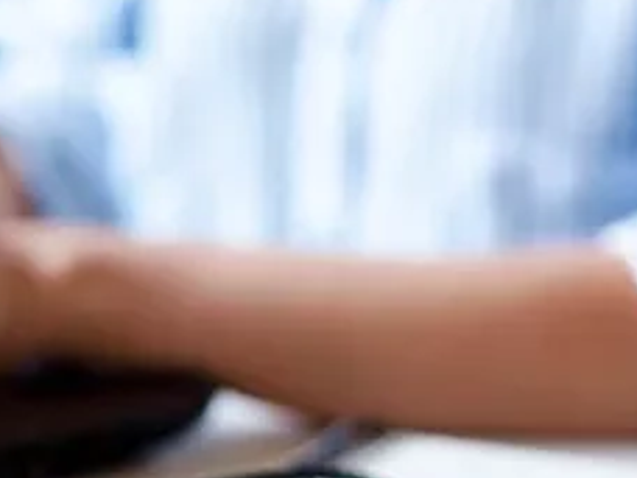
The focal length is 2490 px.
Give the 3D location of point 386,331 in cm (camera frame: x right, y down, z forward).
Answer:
(2, 3, 91)

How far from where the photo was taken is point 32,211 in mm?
1219

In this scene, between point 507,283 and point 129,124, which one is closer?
point 507,283

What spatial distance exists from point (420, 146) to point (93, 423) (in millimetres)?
287

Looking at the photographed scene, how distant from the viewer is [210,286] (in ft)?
3.00

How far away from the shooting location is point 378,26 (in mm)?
1111

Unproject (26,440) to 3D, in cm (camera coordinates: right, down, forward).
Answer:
(-10, 7, 82)

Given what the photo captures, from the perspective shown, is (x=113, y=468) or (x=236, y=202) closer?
(x=113, y=468)

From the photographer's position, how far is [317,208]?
1.15 m

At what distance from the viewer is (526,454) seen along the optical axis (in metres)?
0.87

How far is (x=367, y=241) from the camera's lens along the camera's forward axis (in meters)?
1.13

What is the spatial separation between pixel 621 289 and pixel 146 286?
0.57 ft

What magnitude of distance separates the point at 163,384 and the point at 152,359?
0.06 ft

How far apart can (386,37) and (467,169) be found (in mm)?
72

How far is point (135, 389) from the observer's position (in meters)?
0.89

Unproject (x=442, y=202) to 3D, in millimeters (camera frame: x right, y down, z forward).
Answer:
(53, -16, 1086)

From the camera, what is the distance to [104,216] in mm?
1252

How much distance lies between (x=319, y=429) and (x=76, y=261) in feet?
0.35

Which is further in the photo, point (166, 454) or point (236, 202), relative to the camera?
point (236, 202)

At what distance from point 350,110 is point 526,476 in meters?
0.32

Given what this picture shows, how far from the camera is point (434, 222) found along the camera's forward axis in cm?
109
